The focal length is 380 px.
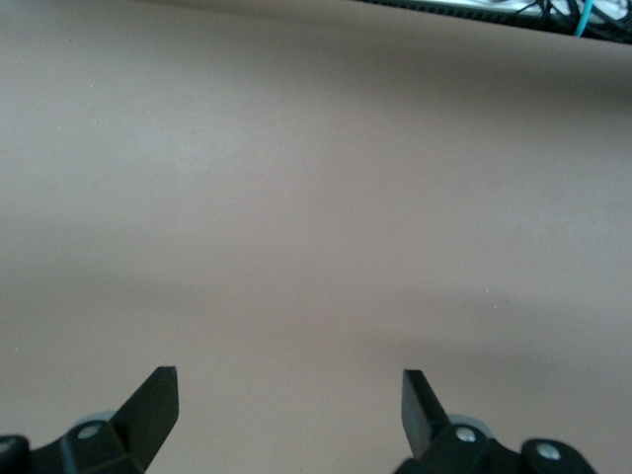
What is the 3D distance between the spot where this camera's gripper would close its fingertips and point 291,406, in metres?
0.42

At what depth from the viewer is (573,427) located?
0.51m

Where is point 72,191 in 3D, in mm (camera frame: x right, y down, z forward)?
(-355, -68, 546)

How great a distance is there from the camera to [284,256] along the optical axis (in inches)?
20.81

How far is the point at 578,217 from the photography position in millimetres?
495

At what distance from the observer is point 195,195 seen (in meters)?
0.53

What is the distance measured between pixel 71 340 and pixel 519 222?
65.7cm

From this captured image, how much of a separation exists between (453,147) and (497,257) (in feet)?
0.51

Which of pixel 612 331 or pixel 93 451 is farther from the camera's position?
pixel 612 331

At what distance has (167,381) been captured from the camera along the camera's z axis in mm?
139

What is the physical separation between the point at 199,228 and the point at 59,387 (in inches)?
12.86

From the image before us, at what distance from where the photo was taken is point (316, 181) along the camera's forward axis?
518 millimetres

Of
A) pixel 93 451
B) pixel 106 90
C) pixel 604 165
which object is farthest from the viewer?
pixel 106 90

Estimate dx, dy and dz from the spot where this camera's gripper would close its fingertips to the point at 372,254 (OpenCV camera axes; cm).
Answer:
(8.4, -3.8, 35.5)

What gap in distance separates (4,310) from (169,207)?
0.991ft

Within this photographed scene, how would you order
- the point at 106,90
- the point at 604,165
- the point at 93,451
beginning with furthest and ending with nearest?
the point at 106,90 → the point at 604,165 → the point at 93,451

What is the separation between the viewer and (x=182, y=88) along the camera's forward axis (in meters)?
0.52

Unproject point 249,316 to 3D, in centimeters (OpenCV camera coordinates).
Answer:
(-9.7, 11.0, 53.8)

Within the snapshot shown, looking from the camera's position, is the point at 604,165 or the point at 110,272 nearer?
the point at 604,165

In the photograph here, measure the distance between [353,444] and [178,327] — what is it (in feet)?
0.98

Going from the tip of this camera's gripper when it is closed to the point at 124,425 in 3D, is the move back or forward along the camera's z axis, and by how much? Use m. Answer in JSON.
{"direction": "back", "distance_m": 0.051}

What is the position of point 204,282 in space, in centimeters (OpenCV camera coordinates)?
(-16.1, 6.3, 54.0)

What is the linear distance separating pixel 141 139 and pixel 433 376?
1.712ft

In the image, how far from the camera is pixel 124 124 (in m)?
0.53

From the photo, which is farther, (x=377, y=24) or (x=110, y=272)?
(x=110, y=272)

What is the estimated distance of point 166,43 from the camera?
0.52 meters

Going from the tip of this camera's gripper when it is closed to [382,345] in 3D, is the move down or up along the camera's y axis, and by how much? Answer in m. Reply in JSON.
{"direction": "down", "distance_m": 0.087}
